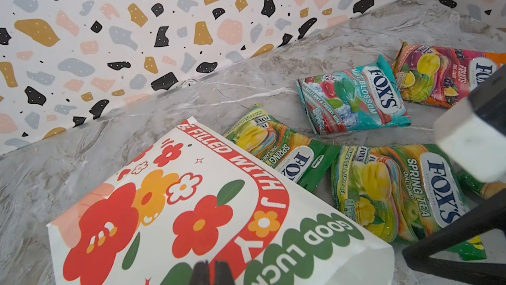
Q: how wide the teal packet @ x=353, y=98 is? [mm] Answer in a sentence.
A: To fit around the teal packet @ x=353, y=98, the fingers should spread 146 millimetres.
Q: Is it the teal packet @ x=353, y=98 or the floral paper bag @ x=194, y=204 that's farther from the camera? Answer in a sentence.
A: As for the teal packet @ x=353, y=98 and the floral paper bag @ x=194, y=204, the farther away is the teal packet.
